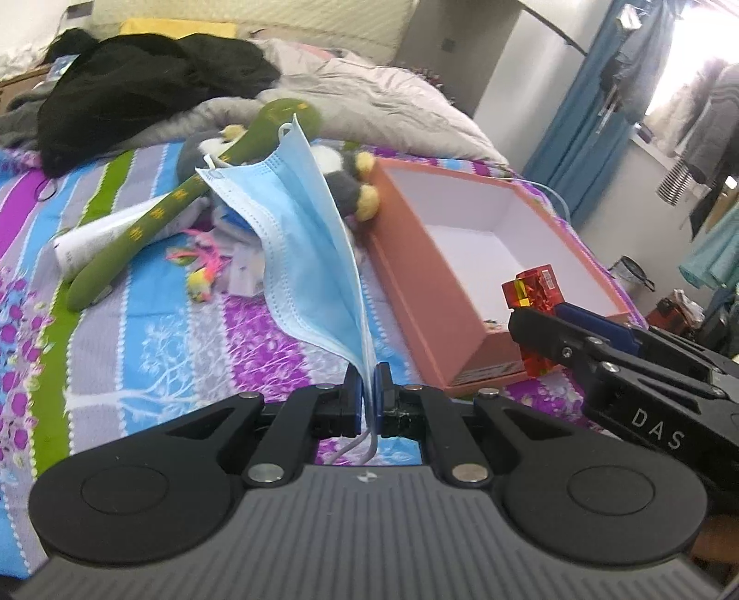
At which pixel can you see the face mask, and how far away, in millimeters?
(300,221), 156 millimeters

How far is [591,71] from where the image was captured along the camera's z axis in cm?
163.9

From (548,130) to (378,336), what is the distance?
7.987 ft

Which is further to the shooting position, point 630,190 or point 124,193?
point 630,190

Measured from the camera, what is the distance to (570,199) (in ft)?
6.780

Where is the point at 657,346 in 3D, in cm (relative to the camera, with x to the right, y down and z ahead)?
(15.3, 3.0, 13.4)

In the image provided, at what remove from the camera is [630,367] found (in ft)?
0.321

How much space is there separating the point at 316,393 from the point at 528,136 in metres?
2.551

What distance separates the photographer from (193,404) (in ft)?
0.912

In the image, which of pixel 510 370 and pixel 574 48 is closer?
pixel 510 370

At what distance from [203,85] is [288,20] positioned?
1.316 meters

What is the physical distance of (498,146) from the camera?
6.846 ft

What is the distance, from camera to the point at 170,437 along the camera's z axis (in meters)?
0.065

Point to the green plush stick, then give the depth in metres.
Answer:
(194, 193), 0.379 metres

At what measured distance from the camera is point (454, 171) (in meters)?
0.551

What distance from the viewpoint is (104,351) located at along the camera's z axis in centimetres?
26.8

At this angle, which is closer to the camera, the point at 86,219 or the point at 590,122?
the point at 86,219

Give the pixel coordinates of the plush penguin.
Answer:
(356, 179)

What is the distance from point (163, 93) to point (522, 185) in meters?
0.990

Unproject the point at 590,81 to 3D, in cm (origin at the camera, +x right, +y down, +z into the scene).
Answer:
(152.0, -143.6, 168.9)
